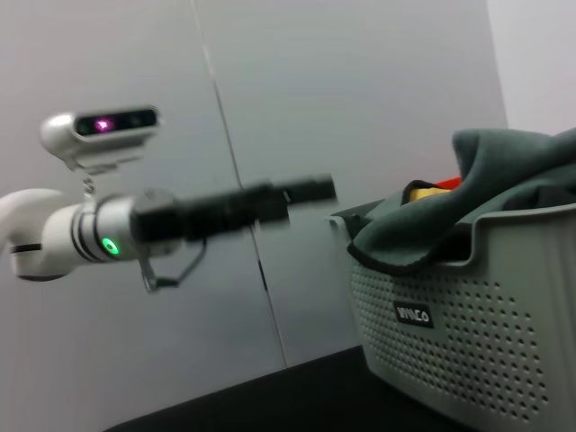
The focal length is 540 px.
(1) Tell me the distance between the camera and the storage box near (468, 342). (Unit: cm) Round it.
Solution: 45
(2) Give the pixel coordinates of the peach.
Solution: Not in the image
